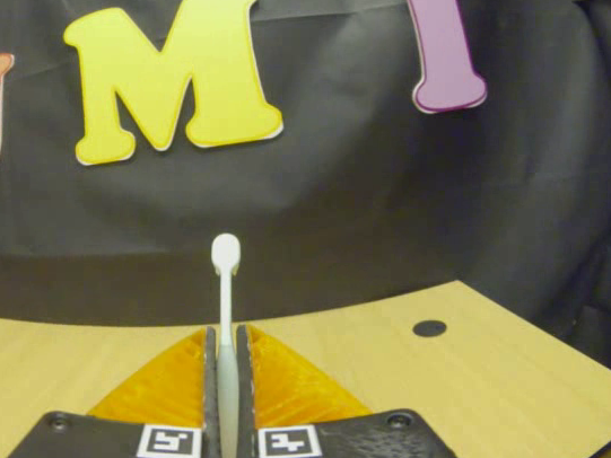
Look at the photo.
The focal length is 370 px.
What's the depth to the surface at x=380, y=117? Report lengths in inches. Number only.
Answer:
20.9
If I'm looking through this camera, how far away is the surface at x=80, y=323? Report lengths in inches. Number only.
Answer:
23.2
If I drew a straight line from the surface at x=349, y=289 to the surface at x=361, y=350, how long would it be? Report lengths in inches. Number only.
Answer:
6.8
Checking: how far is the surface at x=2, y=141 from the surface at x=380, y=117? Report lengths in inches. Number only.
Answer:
27.0
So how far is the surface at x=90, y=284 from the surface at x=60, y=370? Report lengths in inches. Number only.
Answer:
7.9
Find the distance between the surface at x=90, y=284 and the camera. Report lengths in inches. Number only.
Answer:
22.5
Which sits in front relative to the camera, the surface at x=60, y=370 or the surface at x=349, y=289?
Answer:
surface at x=60, y=370
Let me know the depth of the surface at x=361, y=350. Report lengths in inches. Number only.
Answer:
19.9
